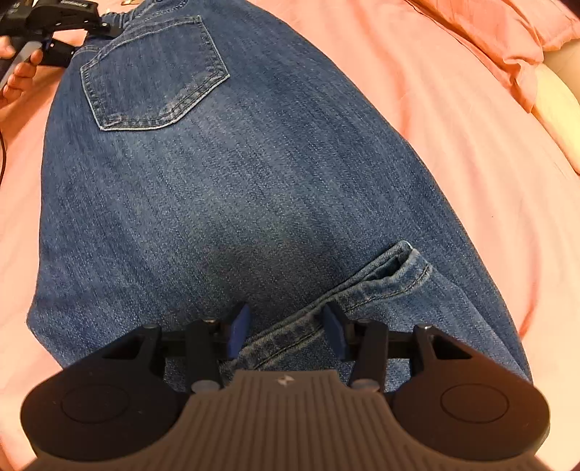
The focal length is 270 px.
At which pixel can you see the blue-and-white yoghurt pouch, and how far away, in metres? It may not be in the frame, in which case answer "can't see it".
can't see it
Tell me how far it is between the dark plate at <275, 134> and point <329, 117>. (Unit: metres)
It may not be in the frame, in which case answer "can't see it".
can't see it
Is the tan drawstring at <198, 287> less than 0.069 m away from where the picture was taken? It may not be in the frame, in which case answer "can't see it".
can't see it
Is the separation between point <203, 167> and the camera under 0.37 m?
yes
